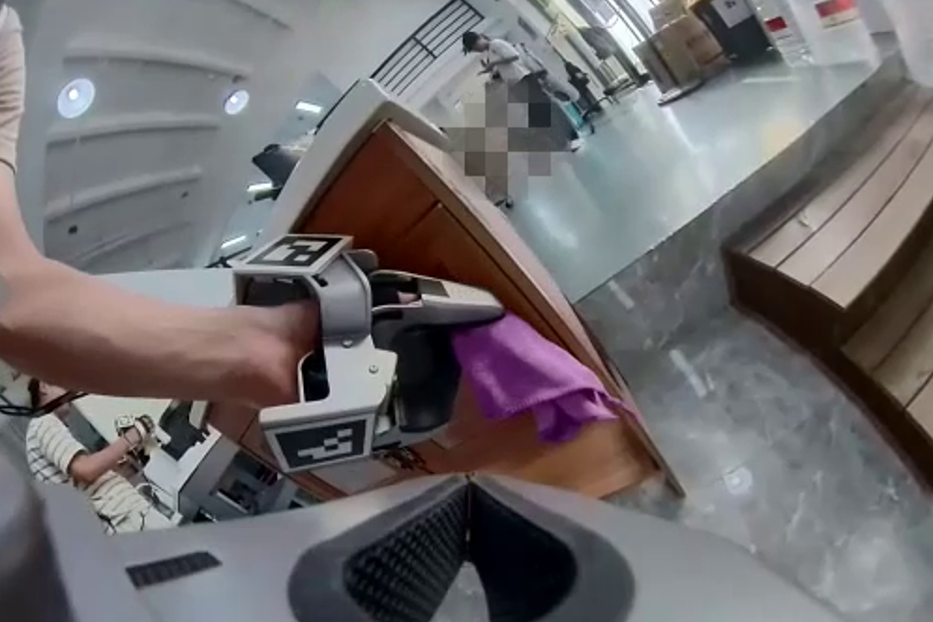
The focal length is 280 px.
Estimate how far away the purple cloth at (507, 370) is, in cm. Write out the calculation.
Physical span ≈ 12.2 cm
Endpoints: (456, 334), (585, 425)
Apparent span = √((585 - 456)² + (425 - 334)²) = 158 px
Depth = focal length × physical span / apparent span = 280 × 12.2 / 158 = 21.6 cm
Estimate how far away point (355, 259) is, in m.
0.18
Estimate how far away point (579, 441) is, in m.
0.59
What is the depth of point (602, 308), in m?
0.69
